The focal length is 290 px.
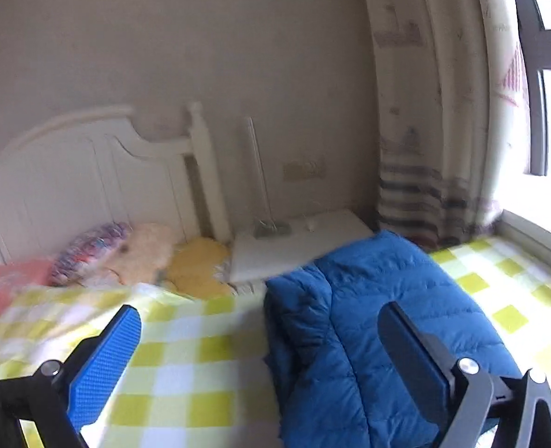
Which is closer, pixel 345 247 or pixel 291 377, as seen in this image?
pixel 291 377

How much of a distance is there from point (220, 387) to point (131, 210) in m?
1.02

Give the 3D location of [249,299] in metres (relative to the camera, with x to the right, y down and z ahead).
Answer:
(-0.047, 0.137, 0.512)

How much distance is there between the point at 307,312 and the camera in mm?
304

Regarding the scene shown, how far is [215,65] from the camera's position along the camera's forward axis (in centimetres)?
101.2

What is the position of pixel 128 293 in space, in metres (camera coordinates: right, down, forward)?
(-0.283, 0.136, 0.498)

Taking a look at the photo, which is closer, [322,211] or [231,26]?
[231,26]

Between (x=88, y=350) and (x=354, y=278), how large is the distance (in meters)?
0.32

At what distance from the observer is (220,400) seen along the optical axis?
1.031 ft

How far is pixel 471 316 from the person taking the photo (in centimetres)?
25.8

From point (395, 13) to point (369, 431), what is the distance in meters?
1.15

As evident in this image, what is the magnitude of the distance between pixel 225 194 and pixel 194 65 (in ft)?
1.82

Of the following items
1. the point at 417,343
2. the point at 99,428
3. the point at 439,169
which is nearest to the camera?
the point at 417,343

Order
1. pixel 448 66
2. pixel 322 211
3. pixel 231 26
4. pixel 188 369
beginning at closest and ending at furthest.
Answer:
pixel 188 369 → pixel 448 66 → pixel 231 26 → pixel 322 211

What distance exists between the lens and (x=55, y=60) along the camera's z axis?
34.66 inches

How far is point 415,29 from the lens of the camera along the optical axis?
2.428 ft

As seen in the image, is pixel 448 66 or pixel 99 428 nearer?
pixel 99 428

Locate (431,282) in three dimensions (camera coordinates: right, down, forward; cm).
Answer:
(19.6, 7.2, 31.8)

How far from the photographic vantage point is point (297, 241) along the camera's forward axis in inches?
41.32

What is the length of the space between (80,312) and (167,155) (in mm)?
797

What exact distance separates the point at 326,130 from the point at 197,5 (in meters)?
0.77

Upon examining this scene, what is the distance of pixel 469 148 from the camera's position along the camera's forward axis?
63.1 centimetres

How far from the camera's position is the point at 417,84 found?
2.597ft
